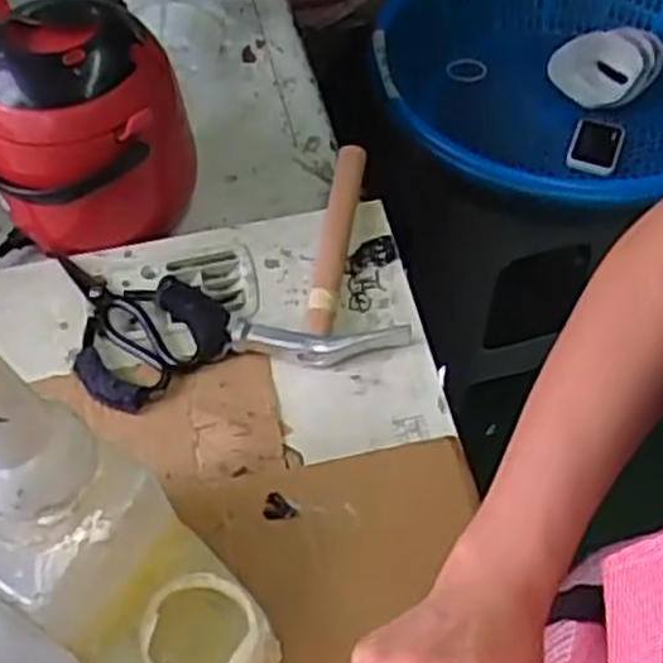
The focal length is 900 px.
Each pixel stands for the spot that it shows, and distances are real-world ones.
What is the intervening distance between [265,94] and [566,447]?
686 mm

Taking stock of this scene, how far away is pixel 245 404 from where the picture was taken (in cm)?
71.6

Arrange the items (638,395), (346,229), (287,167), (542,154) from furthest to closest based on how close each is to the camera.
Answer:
(542,154) > (287,167) > (346,229) > (638,395)

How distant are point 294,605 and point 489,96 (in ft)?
3.406

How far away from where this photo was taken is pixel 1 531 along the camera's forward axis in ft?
1.682

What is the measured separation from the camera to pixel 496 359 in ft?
5.040

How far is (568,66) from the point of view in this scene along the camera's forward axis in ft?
4.480

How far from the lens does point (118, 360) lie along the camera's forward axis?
74.8 cm

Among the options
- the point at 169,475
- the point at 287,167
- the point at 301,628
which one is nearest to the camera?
the point at 301,628

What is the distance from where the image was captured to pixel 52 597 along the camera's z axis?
493mm

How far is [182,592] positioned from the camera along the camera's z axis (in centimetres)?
55.9

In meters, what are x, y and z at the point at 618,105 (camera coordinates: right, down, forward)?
(0.425, -0.335, 1.330)

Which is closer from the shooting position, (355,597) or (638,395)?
(638,395)

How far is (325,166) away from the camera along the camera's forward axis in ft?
3.042

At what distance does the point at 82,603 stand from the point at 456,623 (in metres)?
0.224

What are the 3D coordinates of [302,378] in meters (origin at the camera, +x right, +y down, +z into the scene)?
(-0.024, 0.038, 0.732)

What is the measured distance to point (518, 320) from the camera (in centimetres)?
148.9

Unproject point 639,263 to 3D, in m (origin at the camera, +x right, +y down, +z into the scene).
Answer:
(0.156, -0.035, 0.456)

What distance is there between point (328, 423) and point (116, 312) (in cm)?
21.8

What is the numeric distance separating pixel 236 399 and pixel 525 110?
81.7 centimetres

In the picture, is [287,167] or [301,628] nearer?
[301,628]

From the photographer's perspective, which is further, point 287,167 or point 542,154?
point 542,154

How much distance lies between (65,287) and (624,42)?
1.009 metres
